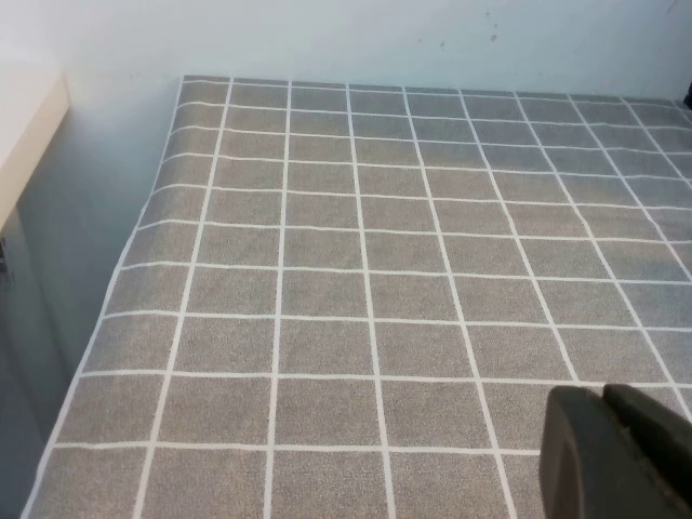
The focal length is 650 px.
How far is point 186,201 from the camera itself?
1.449 ft

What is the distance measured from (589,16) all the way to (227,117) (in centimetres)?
33.2

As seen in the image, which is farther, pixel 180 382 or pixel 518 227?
pixel 518 227

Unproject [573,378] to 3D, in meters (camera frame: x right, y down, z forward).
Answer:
(0.120, 0.058, 0.341)

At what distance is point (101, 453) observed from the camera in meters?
0.287

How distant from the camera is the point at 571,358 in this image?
353 millimetres

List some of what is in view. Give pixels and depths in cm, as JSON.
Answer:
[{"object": "pale ledge", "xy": [27, 119], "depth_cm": 51.0}]

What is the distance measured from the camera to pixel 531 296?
0.390 m

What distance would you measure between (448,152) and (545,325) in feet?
0.651

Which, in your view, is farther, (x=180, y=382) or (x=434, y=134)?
(x=434, y=134)

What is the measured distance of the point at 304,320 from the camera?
14.18 inches

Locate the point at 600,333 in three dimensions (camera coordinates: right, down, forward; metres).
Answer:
(0.146, 0.037, 0.370)

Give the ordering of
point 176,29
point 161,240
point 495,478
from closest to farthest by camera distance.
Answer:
point 495,478
point 161,240
point 176,29

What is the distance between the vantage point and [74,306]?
755 millimetres

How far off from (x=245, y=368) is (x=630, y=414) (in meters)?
0.252

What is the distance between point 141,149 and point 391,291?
0.357 m

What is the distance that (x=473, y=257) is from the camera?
0.416 m

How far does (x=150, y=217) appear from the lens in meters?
0.430
